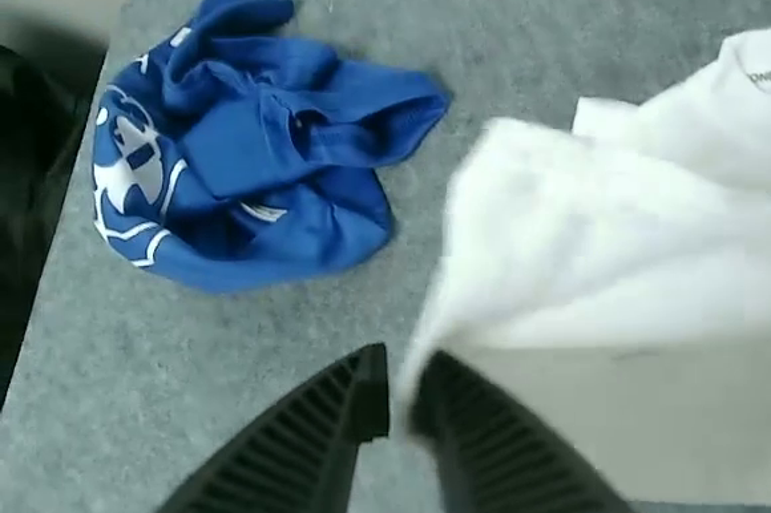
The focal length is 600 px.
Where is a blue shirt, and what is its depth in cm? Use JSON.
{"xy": [239, 149], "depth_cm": 29.3}
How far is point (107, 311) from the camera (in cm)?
31.0
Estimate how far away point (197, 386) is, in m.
0.29
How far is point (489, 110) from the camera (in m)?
0.28
